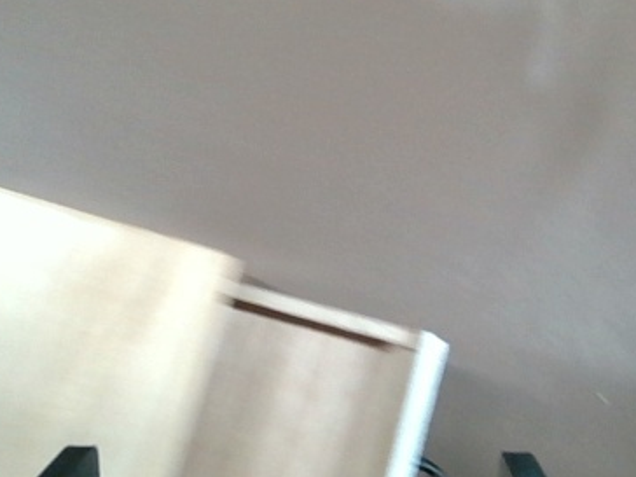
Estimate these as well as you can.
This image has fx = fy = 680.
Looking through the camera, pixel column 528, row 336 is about 57.6 cm away.
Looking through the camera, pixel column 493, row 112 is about 59.7 cm away.
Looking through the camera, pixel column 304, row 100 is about 58.6 cm away.
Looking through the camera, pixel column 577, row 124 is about 60.0 cm away.
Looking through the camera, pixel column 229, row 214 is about 57.1 cm away.
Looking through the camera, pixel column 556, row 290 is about 58.2 cm away.
